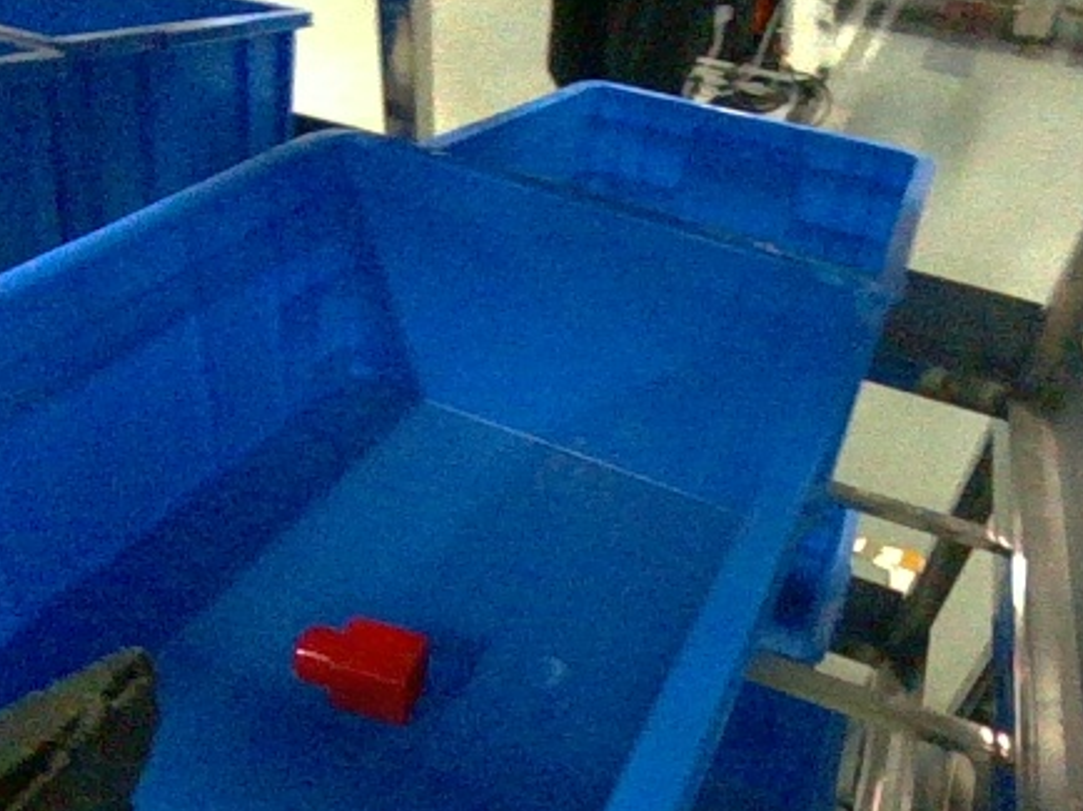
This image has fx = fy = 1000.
Can you estimate how wide the red block actually is? Report lengths in centimeters. Just the number. 4.3
Please estimate the real-world length of the red block, taking its longest visible dimension. Report lengths in centimeters. Just the number. 6.2
Give me the range from the camera to the red block. Report lengths in centimeters. Just the number. 45.0
